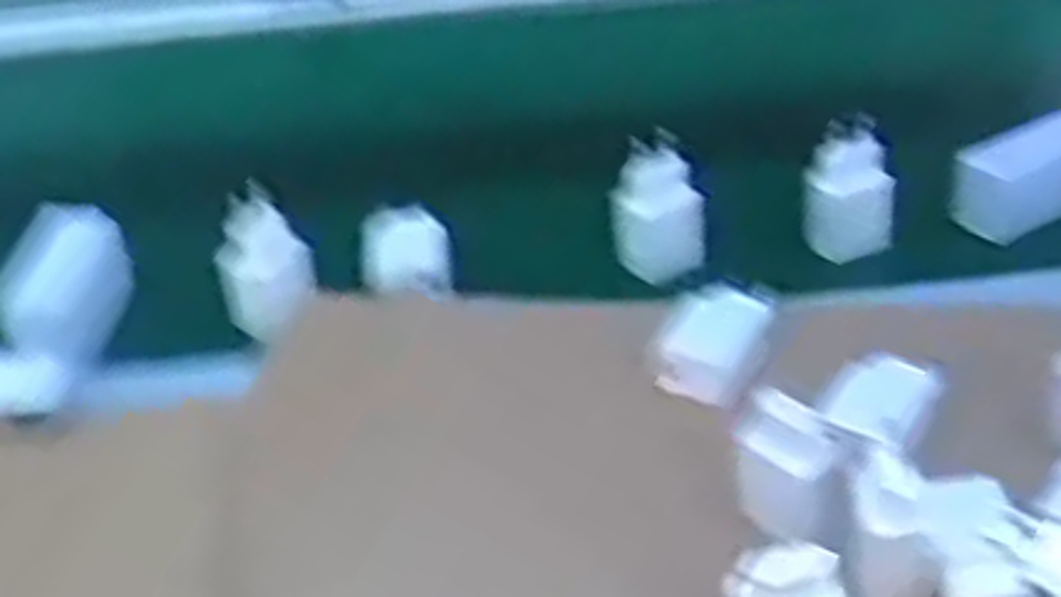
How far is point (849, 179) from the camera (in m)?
0.84
